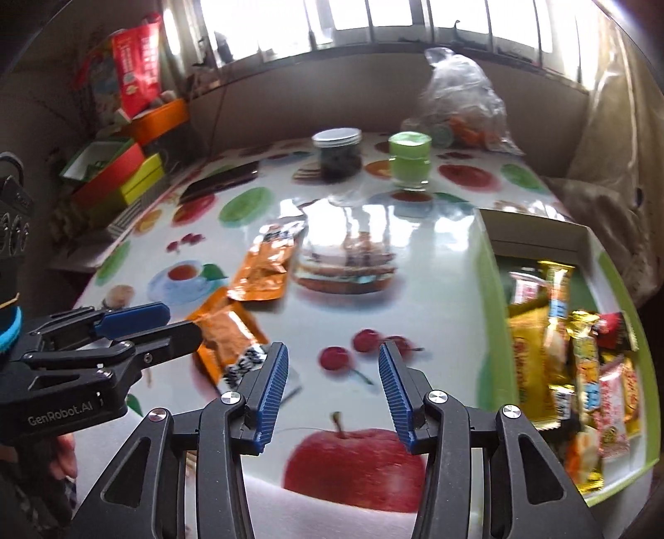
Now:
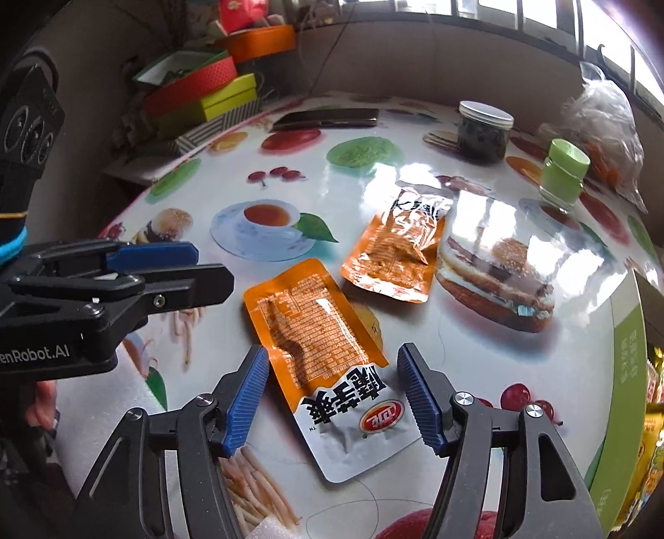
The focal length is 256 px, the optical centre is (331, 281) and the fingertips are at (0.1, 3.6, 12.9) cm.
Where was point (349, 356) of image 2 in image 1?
[244, 342]
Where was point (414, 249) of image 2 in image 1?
[274, 265]
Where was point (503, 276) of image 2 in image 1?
[345, 261]
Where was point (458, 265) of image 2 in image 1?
[308, 266]
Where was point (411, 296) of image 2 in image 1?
[272, 295]
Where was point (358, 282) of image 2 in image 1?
[239, 297]
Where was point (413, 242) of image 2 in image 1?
[273, 261]
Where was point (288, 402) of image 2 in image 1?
[213, 378]
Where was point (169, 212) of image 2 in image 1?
[116, 289]
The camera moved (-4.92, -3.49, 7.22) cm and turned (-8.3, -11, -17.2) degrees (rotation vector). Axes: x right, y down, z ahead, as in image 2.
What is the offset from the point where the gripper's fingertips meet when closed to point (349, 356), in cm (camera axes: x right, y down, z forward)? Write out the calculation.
Same point in image 1: (244, 342)
Lens distortion: small
Corrected for the turn = (244, 342) rotated by (8.3, 11, 17.2) degrees = (289, 283)
Shift in y = 283 - 356 = -73 px
Pixels from centre = 283 - 281 = 2 px
Depth = (focal length * move down - pixels from centre * move ahead) / shift = (256 * (-3.49) - 2 * 7.22) / (-73) = (-893.44 - 14.44) / (-73) = -907.88 / (-73) = 12.4 cm
Right of the camera = (x - centre x) * depth / focal length = (349 - 331) * 12.4 / 256 = 0.9 cm
Down from the camera = (y - centre y) * depth / focal length = (356 - 281) * 12.4 / 256 = 3.6 cm
Offset = (right, down, depth) - fingertips = (0.9, 3.6, 12.4) - (0.1, 3.6, 12.9) = (0.8, 0.0, -0.5) cm
Between the fingers? yes
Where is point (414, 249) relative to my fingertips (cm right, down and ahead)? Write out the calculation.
Same point in image 1: (274, 265)
Lens distortion: small
Corrected for the turn = (274, 265) rotated by (8.3, 11, 17.2) degrees = (335, 219)
Shift in x = 335 - 414 = -79 px
Pixels from centre = 335 - 331 = 4 px
Depth = (focal length * move right - pixels from centre * move ahead) / shift = (256 * (-4.92) - 4 * 7.22) / (-79) = (-1259.52 - 28.88) / (-79) = -1288.4 / (-79) = 16.3 cm
Right of the camera ≈ 5.6 cm
Down from the camera ≈ -2.1 cm
Offset = (right, down, depth) - fingertips = (5.6, -2.1, 16.3) - (0.1, 3.6, 12.9) = (5.5, -5.7, 3.4) cm
Between the fingers? no
